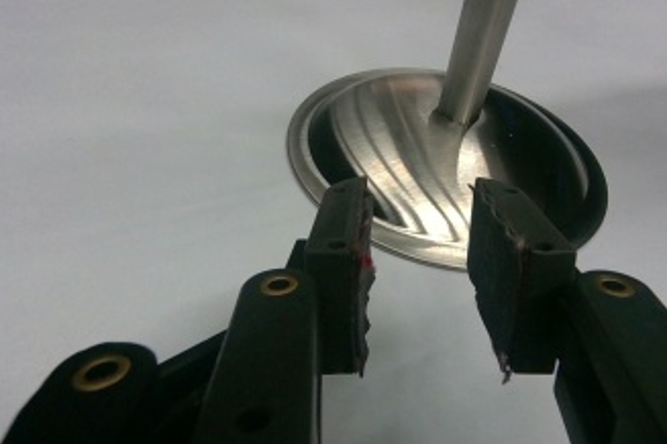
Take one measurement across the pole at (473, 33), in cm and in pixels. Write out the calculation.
Real size ≈ 1.8 cm
Opposite edges: (457, 28), (502, 43)
Size in pixels = √((502 - 457)² + (43 - 28)²) = 47 px
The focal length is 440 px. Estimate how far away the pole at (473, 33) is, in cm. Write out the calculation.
Depth = focal length × real size / size in pixels = 440 × 1.8 / 47 = 16.9 cm
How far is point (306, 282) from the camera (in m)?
0.071
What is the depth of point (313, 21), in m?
0.300
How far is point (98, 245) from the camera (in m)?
0.145
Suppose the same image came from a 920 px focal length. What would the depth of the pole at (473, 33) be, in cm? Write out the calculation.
Depth = focal length × real size / size in pixels = 920 × 1.8 / 47 = 35.2 cm
